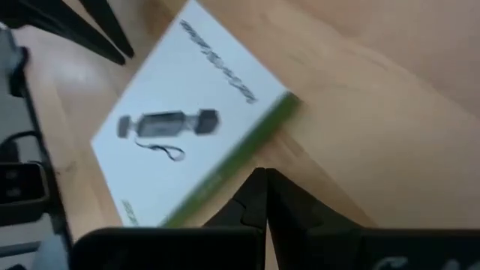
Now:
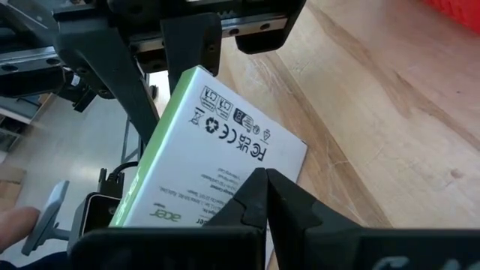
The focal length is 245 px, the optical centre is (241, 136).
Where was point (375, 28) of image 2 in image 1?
out of view
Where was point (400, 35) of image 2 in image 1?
out of view
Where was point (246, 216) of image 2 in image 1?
on the gripper
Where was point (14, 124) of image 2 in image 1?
out of view
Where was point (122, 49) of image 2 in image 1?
out of view
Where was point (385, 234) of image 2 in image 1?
on the gripper
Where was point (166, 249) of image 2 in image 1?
on the gripper
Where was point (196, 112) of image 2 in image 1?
moved
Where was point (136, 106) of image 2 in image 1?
moved
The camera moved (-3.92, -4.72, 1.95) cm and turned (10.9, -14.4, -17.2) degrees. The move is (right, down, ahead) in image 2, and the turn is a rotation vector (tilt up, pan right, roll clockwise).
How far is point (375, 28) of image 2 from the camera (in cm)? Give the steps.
Same point in image 1: out of view, so can't triangulate
Depth: about 15.6 cm
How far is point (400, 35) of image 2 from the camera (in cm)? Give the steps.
Same point in image 1: out of view, so can't triangulate
Depth: about 14.3 cm
